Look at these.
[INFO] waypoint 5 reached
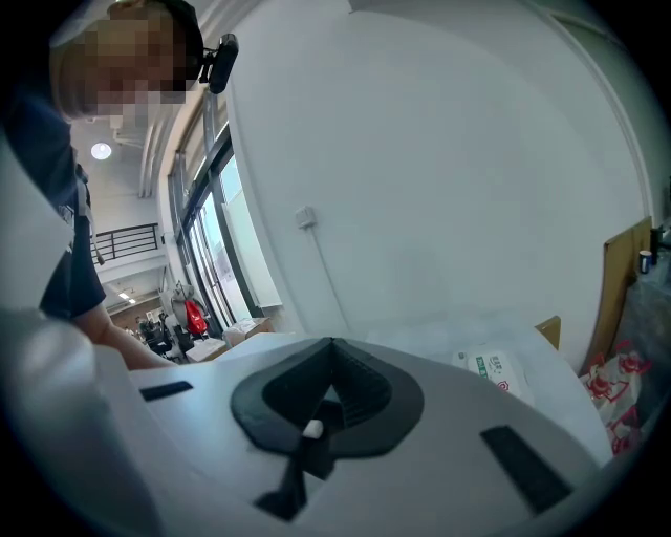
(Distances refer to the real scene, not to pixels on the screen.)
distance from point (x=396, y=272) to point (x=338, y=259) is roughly 25.5 cm
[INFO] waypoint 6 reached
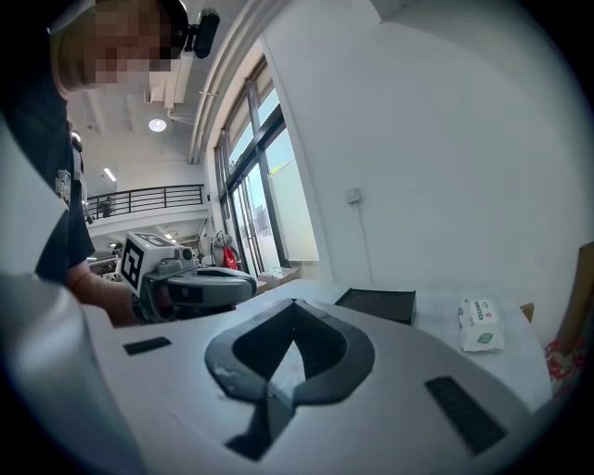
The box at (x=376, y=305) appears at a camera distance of 37.8 cm.
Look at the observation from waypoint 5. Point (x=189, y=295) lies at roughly 220.2 cm from the camera.
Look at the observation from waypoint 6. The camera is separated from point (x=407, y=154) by 53.5 cm.
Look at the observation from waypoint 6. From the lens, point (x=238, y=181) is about 276.0 cm away.
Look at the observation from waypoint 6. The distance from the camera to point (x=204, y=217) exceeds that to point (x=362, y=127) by 368.2 cm.
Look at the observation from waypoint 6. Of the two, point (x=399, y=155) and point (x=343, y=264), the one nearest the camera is point (x=399, y=155).
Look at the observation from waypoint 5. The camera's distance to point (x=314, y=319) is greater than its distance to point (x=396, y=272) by 26.2 cm.
